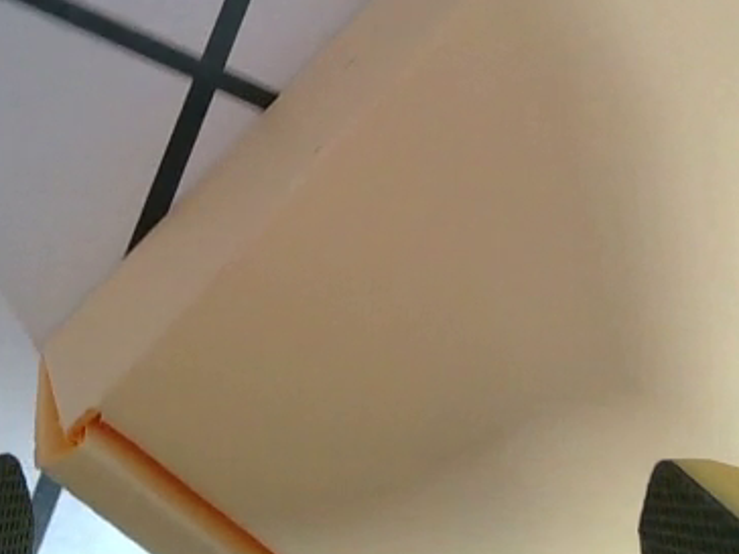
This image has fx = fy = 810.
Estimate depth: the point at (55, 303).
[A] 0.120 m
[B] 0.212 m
[A] 0.120 m
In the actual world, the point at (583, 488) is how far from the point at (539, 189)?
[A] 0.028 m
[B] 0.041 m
[B] 0.041 m
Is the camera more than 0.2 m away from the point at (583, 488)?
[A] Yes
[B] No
[B] No
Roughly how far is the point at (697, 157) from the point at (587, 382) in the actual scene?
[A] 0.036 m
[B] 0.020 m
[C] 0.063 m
[A] 0.036 m
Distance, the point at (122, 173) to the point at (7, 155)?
0.017 m
